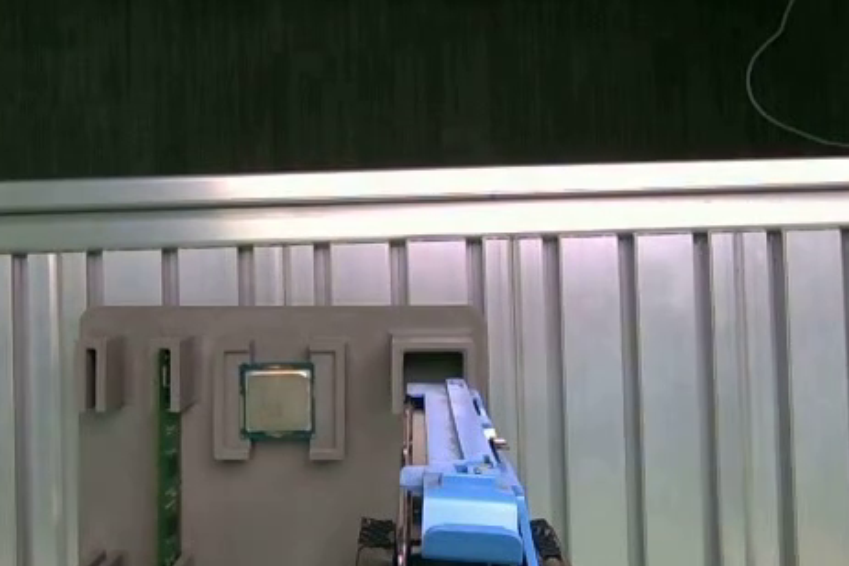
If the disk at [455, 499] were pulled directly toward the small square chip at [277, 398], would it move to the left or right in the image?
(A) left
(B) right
(A) left
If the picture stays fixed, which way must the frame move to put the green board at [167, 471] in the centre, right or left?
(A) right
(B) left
(B) left
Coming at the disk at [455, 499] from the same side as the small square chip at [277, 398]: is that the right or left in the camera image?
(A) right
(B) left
(B) left
